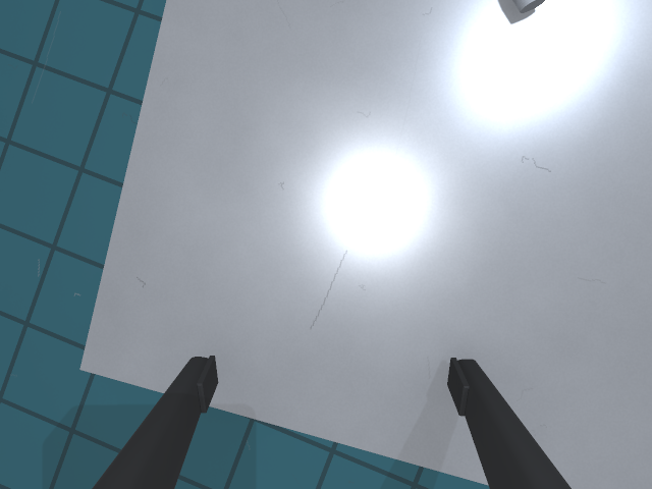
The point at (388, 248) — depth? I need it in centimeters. 14.1 cm.
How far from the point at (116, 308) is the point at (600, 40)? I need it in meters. 0.198 m.
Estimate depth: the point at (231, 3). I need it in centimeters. 14.5 cm.
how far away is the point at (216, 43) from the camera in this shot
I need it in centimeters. 14.5 cm.
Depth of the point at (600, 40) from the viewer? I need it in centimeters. 13.6 cm.
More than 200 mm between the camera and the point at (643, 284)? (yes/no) No.
